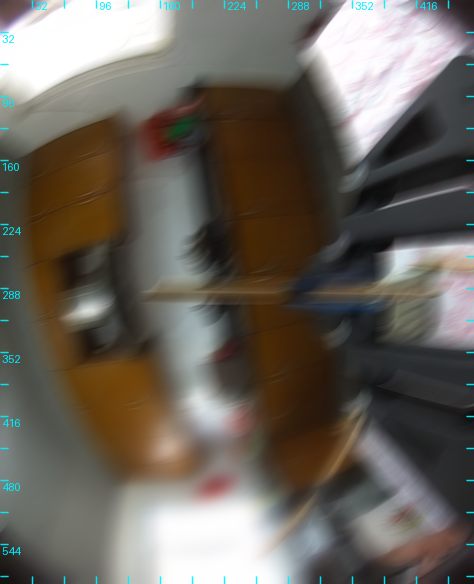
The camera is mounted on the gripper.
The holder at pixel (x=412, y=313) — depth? 0.9ft or so.
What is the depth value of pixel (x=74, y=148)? It's about 3.9ft away.
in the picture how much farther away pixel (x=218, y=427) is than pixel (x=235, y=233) Close to 2.7ft.
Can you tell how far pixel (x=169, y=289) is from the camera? Approximately 0.3ft.
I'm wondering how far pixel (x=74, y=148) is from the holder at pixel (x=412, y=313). Roughly 7.3ft.
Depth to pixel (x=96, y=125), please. 4.0ft or so.
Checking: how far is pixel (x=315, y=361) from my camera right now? Its depth is about 5.3ft.
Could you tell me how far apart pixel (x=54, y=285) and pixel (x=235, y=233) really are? Roughly 4.8ft.
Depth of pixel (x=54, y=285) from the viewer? I'd estimate 4.4ft.
